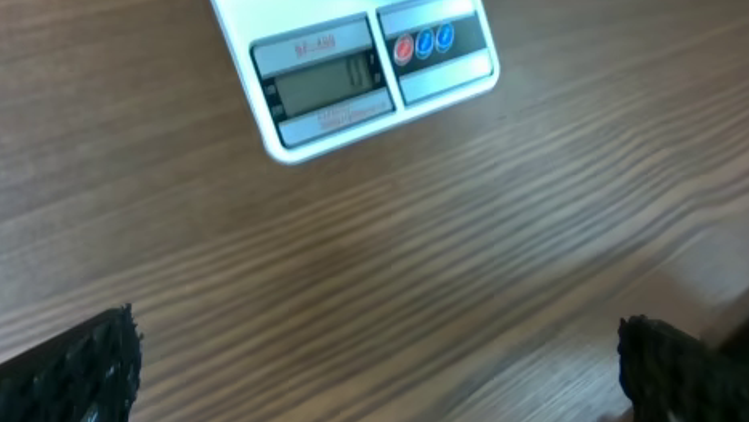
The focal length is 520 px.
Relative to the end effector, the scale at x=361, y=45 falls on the left.
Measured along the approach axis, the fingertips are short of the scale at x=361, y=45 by 206 millimetres.
